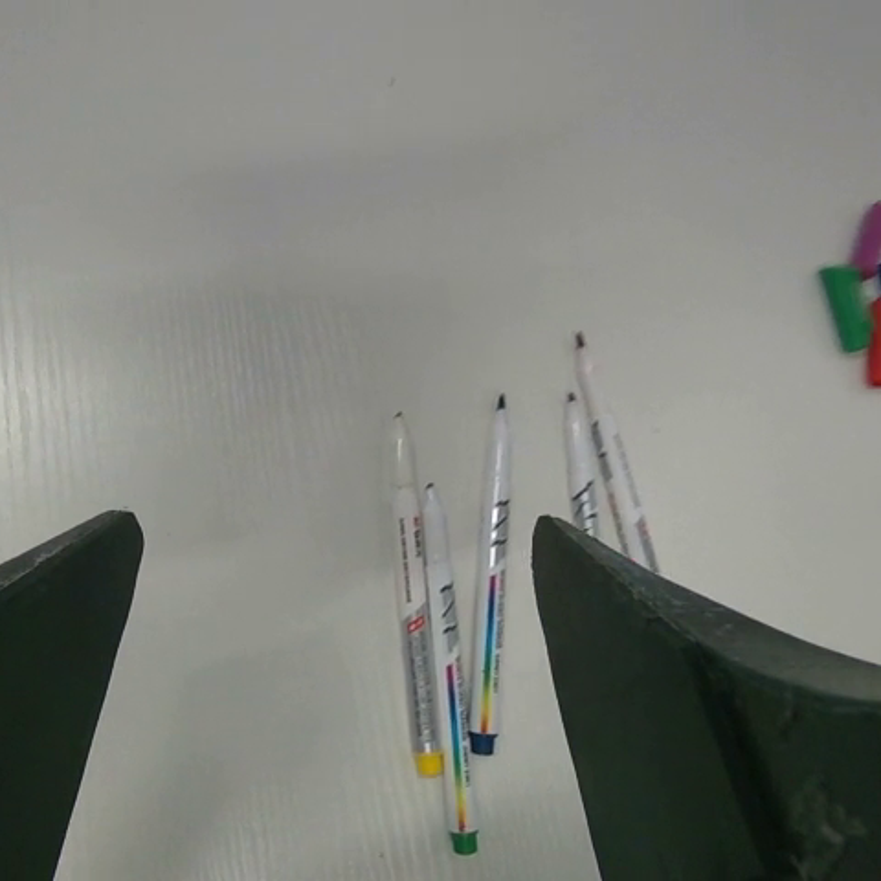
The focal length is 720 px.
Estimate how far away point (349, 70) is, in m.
0.301
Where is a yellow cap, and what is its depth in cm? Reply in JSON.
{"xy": [430, 762], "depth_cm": 25.1}
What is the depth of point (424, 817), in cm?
25.2
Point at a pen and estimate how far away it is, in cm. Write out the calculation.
Location: (406, 503)
Edge pixels: (397, 413), (428, 775)
Apparent size = √((428 − 397)² + (775 − 413)²) = 363 px
Real size ≈ 13.1 cm
Depth = focal length × real size / apparent size = 720 × 13.1 / 363 = 26.0 cm
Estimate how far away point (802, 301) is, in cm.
33.3
